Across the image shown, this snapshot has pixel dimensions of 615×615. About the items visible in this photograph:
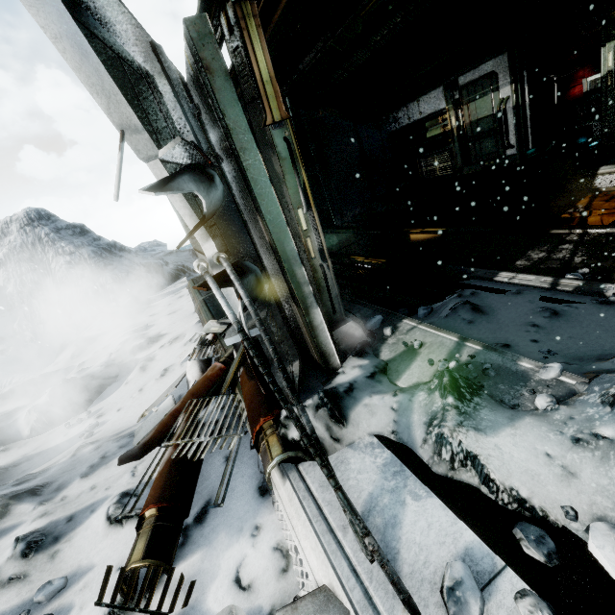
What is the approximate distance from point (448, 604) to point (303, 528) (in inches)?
31.4

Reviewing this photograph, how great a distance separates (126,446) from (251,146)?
326 centimetres

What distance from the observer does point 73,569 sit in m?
2.14

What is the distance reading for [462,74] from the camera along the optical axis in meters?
8.53

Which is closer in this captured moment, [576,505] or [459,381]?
[576,505]

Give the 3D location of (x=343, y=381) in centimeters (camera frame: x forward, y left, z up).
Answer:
(247, -29, -60)

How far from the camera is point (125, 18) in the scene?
5.30ft

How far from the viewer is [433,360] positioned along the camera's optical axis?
245 cm

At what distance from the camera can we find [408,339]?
287 centimetres

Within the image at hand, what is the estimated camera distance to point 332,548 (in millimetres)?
1528

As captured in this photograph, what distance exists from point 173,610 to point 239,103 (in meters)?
3.13

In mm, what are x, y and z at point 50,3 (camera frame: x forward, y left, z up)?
(1237, 1034, 1224)

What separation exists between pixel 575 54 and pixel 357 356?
411 inches

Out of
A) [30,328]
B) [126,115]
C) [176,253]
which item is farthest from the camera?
[176,253]

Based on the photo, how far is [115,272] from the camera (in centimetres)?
1223

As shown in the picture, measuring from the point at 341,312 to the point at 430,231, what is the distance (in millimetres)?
5262

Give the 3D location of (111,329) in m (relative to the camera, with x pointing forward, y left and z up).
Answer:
(8.88, 5.65, -0.62)

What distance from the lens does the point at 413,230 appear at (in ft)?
25.1

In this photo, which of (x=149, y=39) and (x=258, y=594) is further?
(x=149, y=39)

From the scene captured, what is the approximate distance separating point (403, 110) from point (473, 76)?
2.76m

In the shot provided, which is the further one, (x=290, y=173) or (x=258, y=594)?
(x=290, y=173)

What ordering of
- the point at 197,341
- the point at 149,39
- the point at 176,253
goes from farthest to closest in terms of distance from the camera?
the point at 176,253
the point at 197,341
the point at 149,39

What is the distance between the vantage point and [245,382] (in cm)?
290
